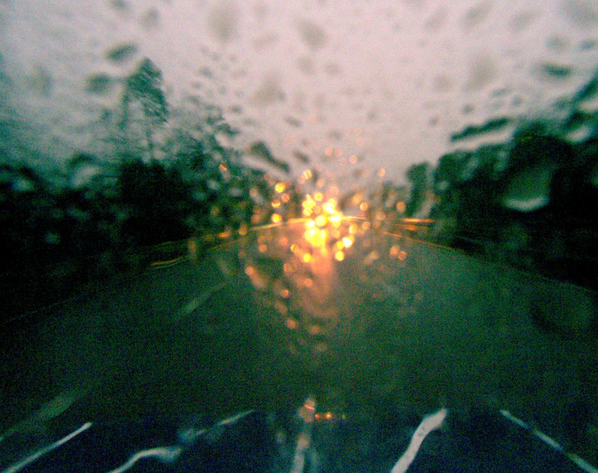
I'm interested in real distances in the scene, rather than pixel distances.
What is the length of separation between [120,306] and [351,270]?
20.4ft

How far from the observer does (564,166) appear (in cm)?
3676

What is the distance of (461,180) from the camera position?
60873mm

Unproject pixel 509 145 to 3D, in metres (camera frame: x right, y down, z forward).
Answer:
(25.78, -11.06, 44.54)

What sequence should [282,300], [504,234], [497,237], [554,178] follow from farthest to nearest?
[554,178] > [504,234] > [497,237] > [282,300]

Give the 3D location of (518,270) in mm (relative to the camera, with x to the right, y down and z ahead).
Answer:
(6080, 924, 10200)

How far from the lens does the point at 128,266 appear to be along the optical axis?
1514 centimetres

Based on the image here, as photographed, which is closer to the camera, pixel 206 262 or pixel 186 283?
pixel 186 283

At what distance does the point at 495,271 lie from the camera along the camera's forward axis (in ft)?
34.7

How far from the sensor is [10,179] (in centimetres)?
1584

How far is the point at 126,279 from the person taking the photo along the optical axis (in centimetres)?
1201

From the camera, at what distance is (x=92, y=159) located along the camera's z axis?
26.6 m

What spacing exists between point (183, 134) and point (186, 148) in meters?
1.44

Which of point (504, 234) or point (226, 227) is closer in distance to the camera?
point (504, 234)

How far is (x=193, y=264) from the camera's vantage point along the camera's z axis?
14996 mm

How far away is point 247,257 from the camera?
52.9ft

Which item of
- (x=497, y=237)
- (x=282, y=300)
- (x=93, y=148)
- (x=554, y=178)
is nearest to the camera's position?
(x=282, y=300)

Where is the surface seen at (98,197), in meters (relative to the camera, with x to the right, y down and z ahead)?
(-12.58, -2.45, 24.03)

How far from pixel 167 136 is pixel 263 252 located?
81.2ft

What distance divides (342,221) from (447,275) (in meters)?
64.6

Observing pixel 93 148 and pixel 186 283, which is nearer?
pixel 186 283

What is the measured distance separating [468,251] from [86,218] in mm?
21578

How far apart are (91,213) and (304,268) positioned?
656 inches
